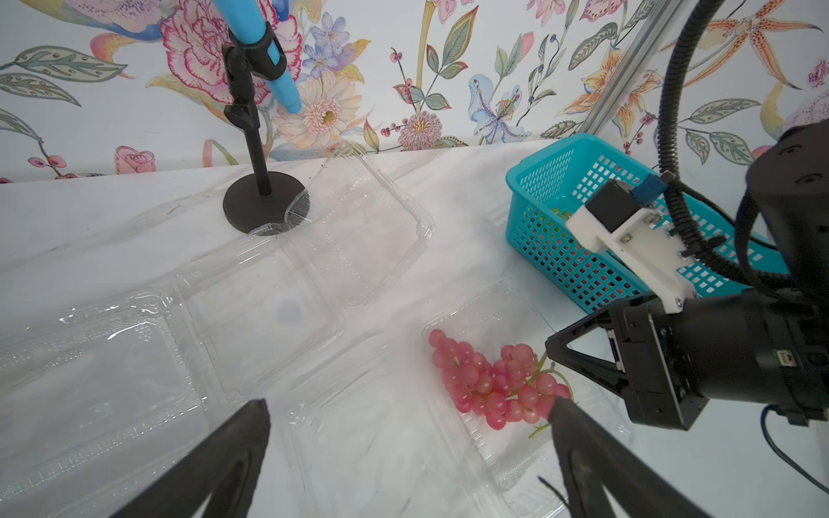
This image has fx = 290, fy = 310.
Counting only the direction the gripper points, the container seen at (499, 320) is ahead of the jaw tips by 0.233 metres.
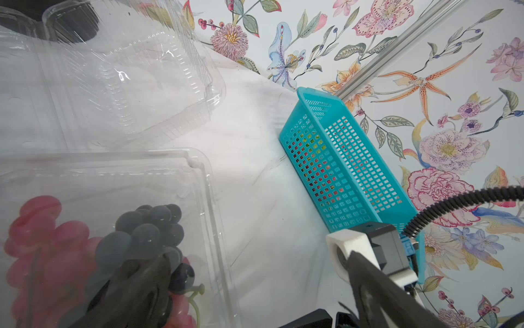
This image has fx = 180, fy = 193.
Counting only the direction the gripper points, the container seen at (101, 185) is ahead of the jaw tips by 0.083 metres.
